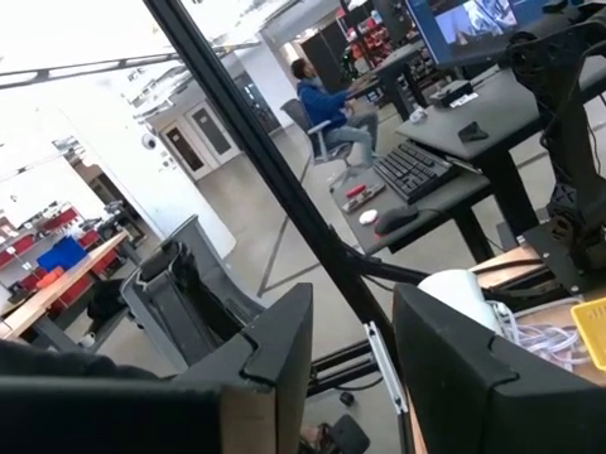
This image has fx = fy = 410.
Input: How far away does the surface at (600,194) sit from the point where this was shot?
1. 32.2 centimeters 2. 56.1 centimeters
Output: 2. 56.1 centimeters
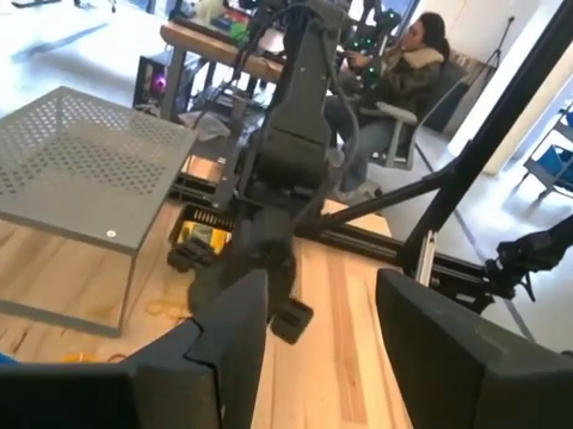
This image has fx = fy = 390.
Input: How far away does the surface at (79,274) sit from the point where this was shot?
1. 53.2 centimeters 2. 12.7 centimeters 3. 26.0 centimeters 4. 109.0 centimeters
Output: 1. 53.2 centimeters
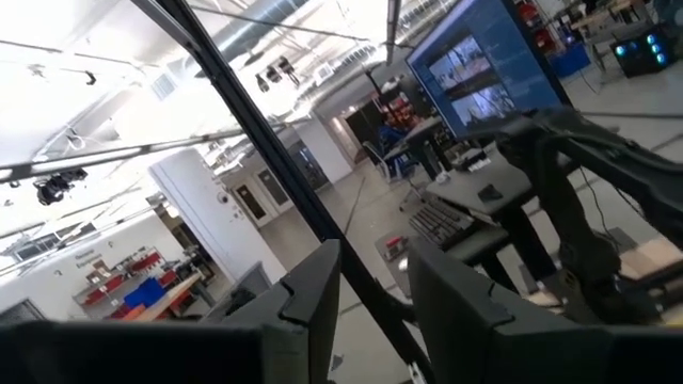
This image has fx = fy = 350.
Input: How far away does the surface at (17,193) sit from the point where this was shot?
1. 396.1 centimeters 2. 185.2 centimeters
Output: 1. 396.1 centimeters
